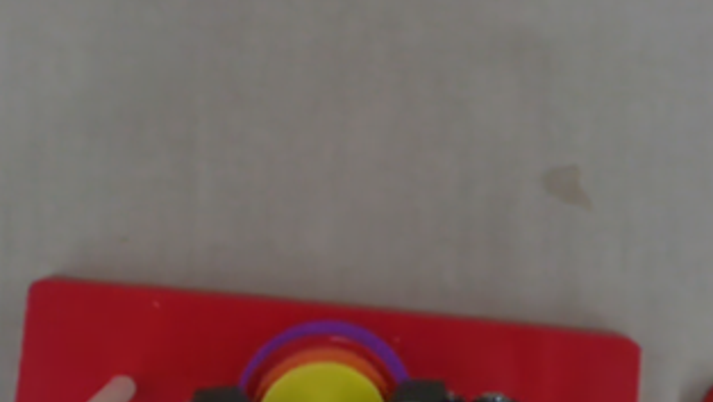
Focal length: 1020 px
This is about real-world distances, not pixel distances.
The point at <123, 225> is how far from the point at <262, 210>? Roughly 4.2 centimetres.
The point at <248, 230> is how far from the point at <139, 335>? Roughly 4.4 centimetres.
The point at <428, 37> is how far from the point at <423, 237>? Roughly 6.1 centimetres.
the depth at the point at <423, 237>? Roughly 31.1 centimetres.
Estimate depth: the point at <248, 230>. Roughly 30.9 centimetres.
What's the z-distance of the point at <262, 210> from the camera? Roughly 31.0 centimetres.
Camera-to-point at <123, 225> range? Roughly 30.8 centimetres.
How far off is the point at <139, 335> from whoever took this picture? Roughly 29.7 centimetres.
